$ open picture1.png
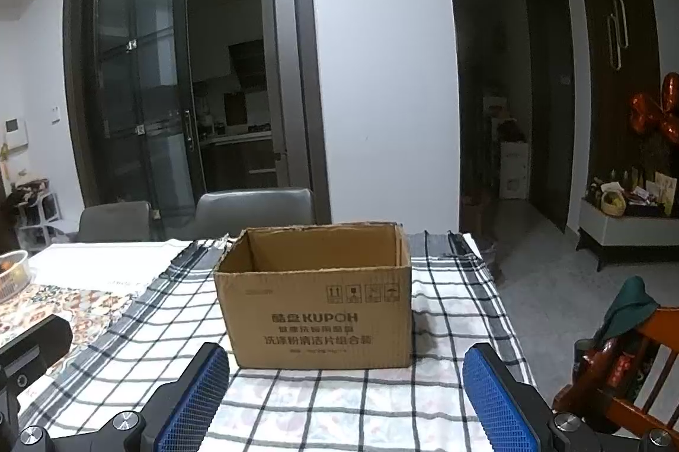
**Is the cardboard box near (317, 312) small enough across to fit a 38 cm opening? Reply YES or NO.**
YES

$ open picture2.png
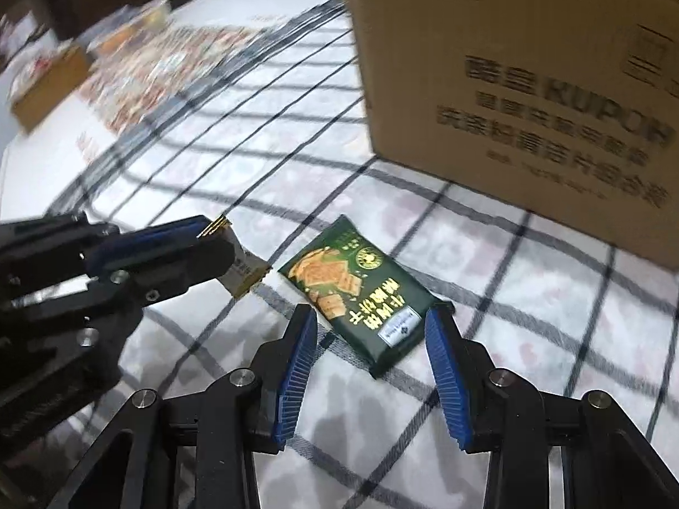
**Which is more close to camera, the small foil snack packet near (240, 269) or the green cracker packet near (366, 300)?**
the small foil snack packet

